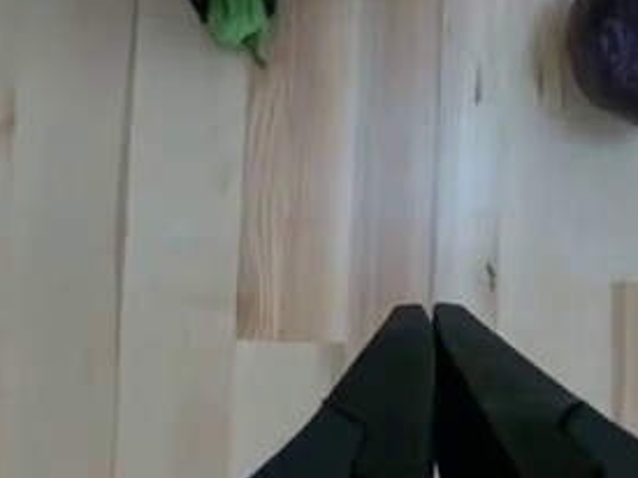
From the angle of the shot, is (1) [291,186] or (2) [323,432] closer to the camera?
(2) [323,432]

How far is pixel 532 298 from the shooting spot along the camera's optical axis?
306 mm

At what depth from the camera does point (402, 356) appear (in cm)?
8.7

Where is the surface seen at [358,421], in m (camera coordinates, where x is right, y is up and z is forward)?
(0.004, -0.017, 0.071)

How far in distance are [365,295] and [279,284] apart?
1.35 inches

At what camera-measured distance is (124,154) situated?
29.6 cm

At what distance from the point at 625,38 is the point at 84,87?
0.203 m

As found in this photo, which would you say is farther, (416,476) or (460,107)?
(460,107)

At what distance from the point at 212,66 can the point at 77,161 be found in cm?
6.4

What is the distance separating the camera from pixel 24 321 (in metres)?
0.293

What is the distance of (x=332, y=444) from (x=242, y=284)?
233 millimetres

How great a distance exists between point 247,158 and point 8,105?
0.093m

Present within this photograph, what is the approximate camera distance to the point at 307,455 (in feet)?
0.215

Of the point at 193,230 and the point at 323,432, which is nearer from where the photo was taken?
the point at 323,432

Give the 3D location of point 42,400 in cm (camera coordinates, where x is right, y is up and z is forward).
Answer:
(-10.4, -6.1, 29.3)

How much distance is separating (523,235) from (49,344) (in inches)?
7.50

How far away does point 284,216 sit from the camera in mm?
299

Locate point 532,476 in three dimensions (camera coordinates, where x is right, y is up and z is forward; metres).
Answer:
(0.018, -0.020, 0.062)

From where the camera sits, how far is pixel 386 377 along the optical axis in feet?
0.266

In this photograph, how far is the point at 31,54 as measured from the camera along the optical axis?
294 millimetres

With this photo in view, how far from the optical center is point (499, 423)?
71mm
